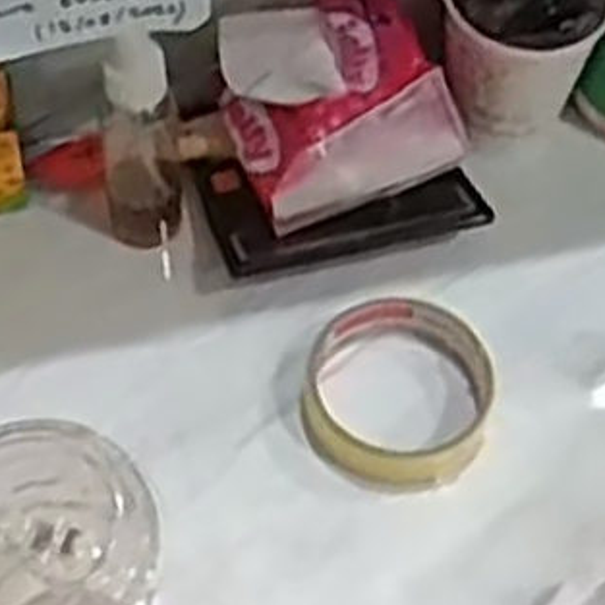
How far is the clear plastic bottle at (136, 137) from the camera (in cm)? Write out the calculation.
Opposite edges: (135, 28), (145, 248)
Actual span ≈ 10.5 cm
Span in the image = √((145 − 135)² + (248 − 28)²) = 220 px
Focal length ≈ 1430 px
Depth = focal length × actual span ÷ span in the image = 1430 × 10.5 ÷ 220 = 68.2 cm
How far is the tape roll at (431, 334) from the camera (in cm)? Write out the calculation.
Opposite edges: (300, 393), (495, 393)
Actual span ≈ 8.9 cm
Span in the image = 495 − 300 = 195 px
Depth = focal length × actual span ÷ span in the image = 1430 × 8.9 ÷ 195 = 65.3 cm
